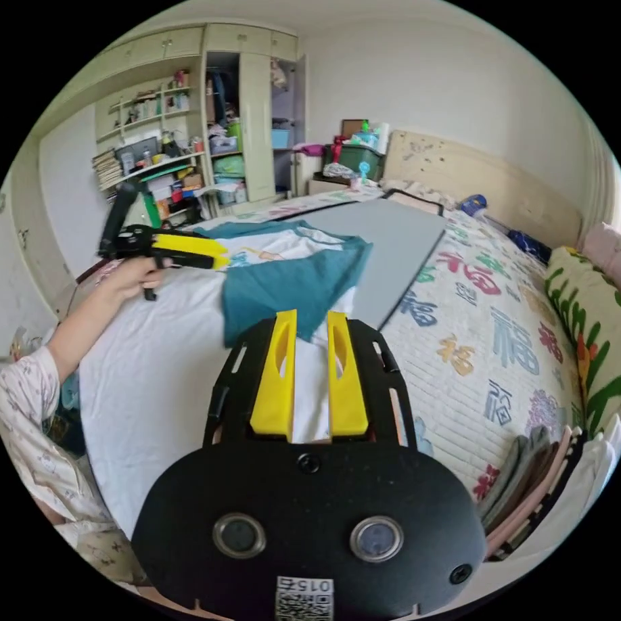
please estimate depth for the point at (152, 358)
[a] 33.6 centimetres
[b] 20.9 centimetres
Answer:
a
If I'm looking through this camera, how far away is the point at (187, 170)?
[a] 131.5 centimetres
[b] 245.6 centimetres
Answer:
b
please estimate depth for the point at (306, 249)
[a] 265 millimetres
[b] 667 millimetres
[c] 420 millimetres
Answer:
b
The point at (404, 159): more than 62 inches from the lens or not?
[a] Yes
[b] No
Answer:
a
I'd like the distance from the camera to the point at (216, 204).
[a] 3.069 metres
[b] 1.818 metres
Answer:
a
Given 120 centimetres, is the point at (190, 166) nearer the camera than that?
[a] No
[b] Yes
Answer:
a
